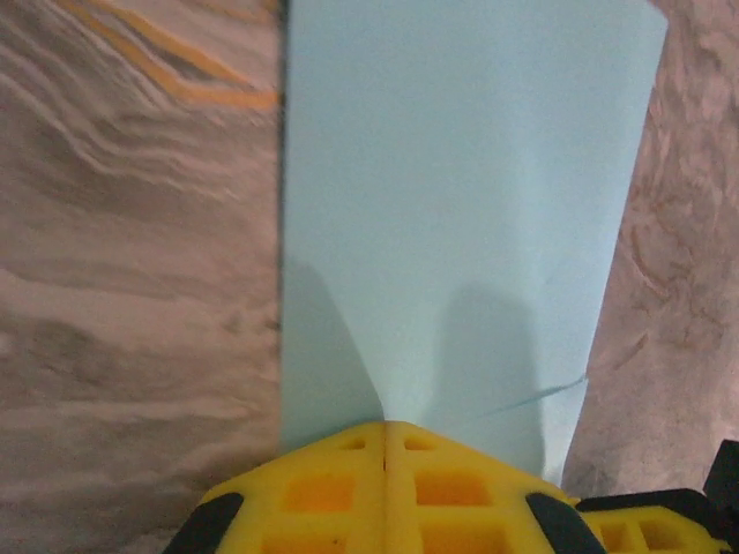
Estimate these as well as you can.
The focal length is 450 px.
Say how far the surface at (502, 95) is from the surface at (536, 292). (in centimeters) 5.0
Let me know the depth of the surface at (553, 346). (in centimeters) 12.7
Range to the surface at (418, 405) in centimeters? 9.8
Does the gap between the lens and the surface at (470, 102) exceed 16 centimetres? nope
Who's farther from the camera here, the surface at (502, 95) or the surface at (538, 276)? surface at (538, 276)
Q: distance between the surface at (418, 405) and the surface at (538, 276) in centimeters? 4.5
